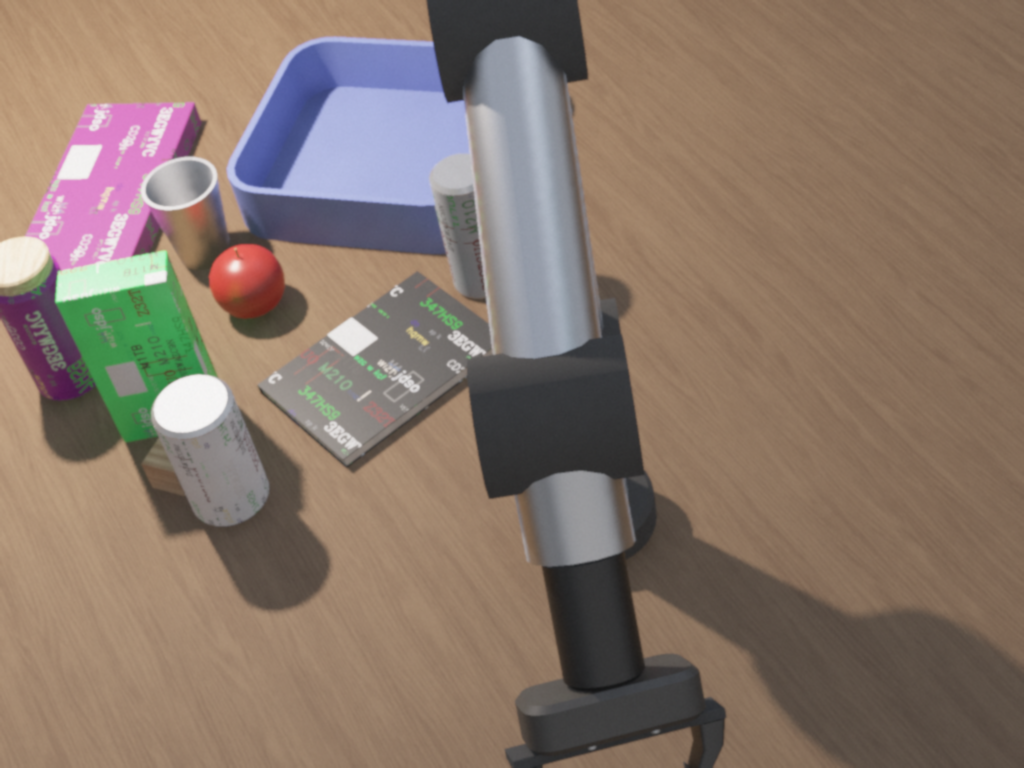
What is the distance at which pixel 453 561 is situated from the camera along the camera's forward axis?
1350 mm

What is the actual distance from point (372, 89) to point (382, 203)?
251mm

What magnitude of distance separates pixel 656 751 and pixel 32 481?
1.985 feet

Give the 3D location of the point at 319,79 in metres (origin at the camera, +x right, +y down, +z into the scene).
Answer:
(-0.199, -0.315, 1.760)

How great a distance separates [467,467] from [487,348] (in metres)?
0.123

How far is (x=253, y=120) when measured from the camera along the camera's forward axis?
1660mm

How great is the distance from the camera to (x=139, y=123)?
1.739 metres

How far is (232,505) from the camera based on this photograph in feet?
4.540

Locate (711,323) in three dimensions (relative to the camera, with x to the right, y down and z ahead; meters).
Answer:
(0.173, -0.053, 1.479)

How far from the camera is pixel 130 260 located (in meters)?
1.374

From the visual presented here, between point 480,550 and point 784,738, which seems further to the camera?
point 480,550

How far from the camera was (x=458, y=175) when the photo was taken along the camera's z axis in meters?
1.452

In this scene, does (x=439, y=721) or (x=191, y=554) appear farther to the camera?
(x=191, y=554)

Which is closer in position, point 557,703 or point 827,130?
point 557,703

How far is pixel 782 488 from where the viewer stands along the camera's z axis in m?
1.351

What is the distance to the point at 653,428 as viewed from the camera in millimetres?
1410

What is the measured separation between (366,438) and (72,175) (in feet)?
1.593
